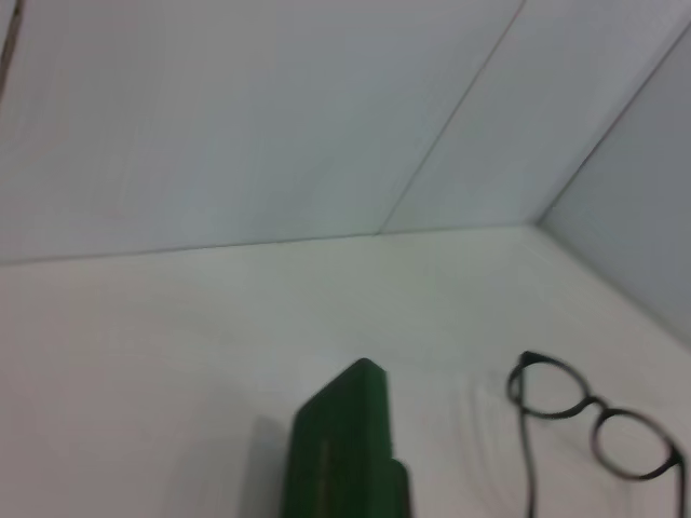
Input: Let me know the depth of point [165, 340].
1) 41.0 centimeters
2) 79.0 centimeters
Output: 1)
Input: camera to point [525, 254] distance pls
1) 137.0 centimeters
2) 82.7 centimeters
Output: 2)
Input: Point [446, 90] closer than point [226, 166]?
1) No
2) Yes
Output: 1)
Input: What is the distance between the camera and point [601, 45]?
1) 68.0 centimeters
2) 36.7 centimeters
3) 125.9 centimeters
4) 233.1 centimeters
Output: 1)
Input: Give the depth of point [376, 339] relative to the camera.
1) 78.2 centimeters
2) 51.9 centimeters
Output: 2)
